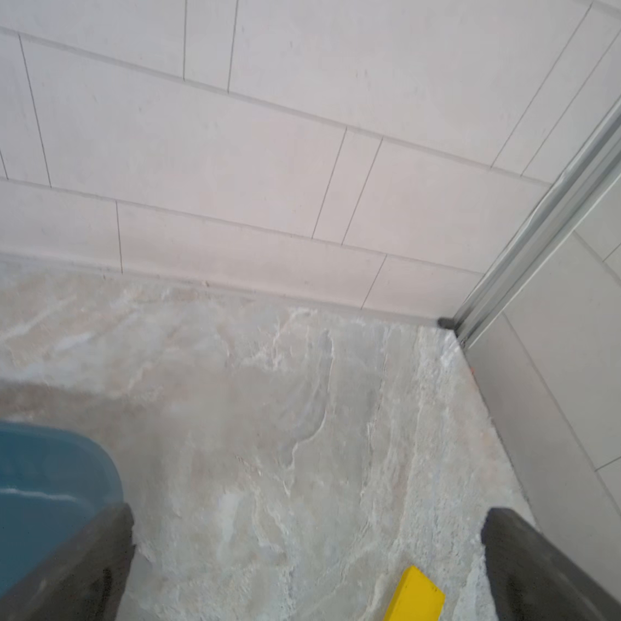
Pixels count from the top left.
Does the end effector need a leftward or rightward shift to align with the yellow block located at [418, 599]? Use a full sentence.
Measured against the claw, the yellow block located at [418, 599] lies right.
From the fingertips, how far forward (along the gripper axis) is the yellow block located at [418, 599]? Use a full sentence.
To be level with the yellow block located at [418, 599], the gripper must still advance 0.093 meters.
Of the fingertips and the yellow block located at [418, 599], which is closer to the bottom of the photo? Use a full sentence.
The yellow block located at [418, 599] is nearer the bottom of the photo than the fingertips.
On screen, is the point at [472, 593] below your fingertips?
Yes.
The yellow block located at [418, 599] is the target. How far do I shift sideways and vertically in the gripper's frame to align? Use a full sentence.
The in-plane displacement from the gripper axis to the yellow block located at [418, 599] amounts to 0.082 meters right and 0.210 meters down.
